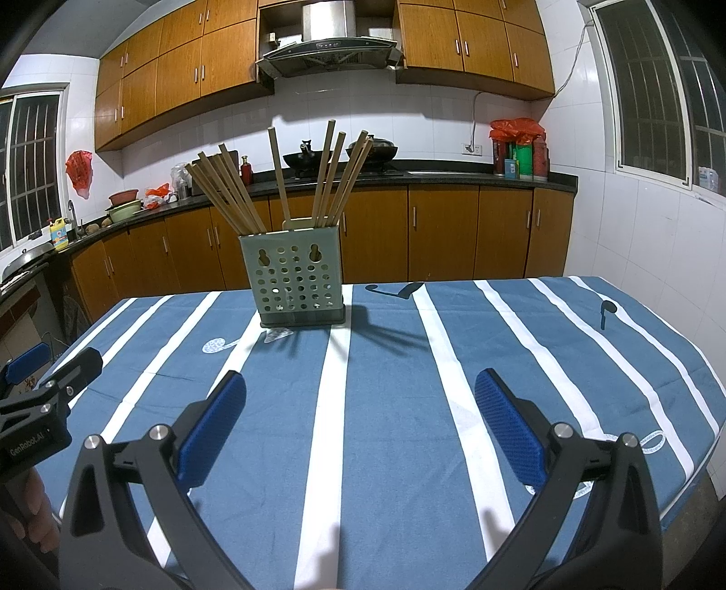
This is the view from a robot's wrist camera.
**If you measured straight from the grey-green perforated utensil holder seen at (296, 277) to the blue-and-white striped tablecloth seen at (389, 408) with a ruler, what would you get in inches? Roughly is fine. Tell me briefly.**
Somewhere around 8 inches.

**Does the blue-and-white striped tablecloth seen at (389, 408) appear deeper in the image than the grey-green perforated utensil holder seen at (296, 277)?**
No.

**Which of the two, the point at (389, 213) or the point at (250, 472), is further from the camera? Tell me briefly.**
The point at (389, 213) is farther.

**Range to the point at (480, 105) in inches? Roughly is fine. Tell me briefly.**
That's 63 inches.

